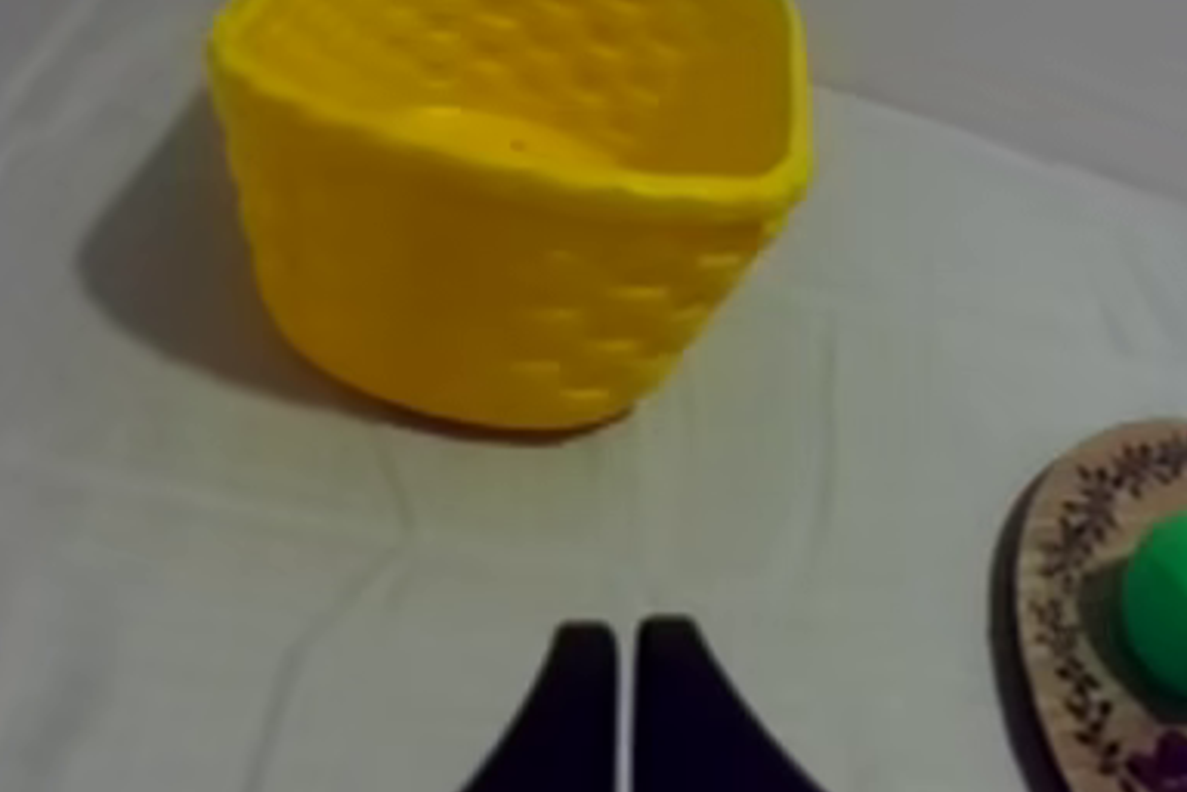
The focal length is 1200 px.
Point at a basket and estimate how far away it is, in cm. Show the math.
Location: (499, 289)
Endpoints: (208, 60), (765, 246)
Size in pixels = √((765 − 208)² + (246 − 60)²) = 587 px
Real size ≈ 18.3 cm
Depth = focal length × real size / size in pixels = 1200 × 18.3 / 587 = 37.4 cm
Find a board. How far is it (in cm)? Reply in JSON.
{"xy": [1052, 629], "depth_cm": 39.3}
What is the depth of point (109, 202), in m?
0.466
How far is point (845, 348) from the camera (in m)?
0.518
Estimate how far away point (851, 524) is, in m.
0.431
